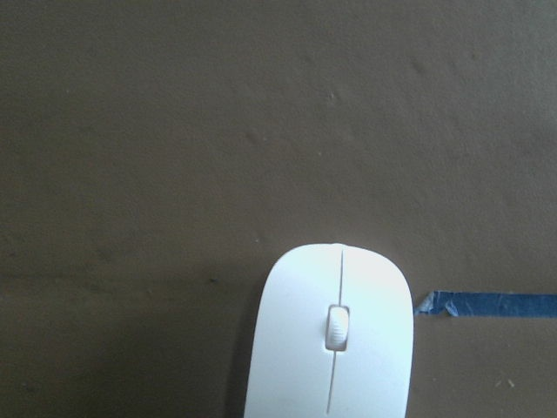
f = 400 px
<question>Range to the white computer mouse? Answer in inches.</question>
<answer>5.4 inches</answer>
